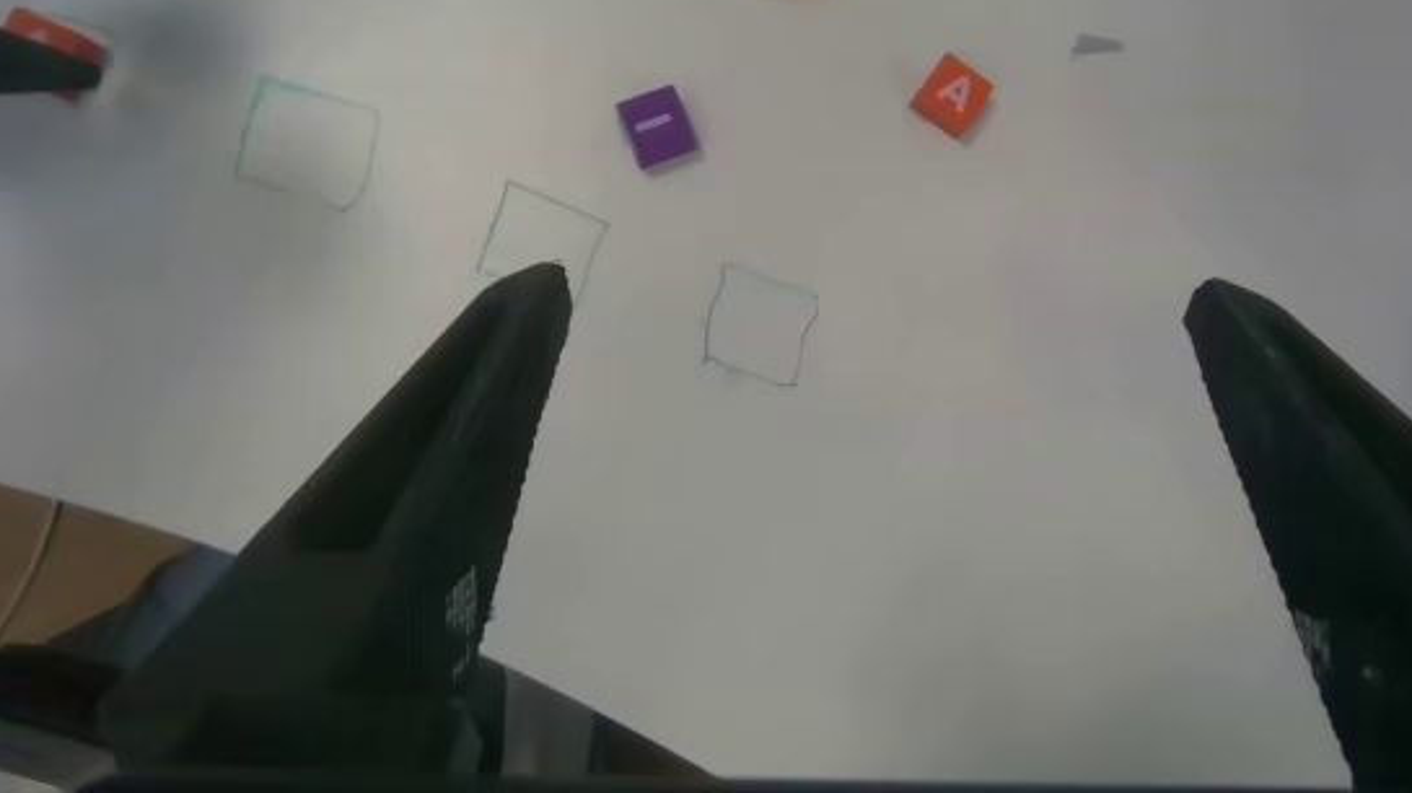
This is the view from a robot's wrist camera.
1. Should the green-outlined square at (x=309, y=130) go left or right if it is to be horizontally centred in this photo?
right
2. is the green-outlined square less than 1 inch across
No.
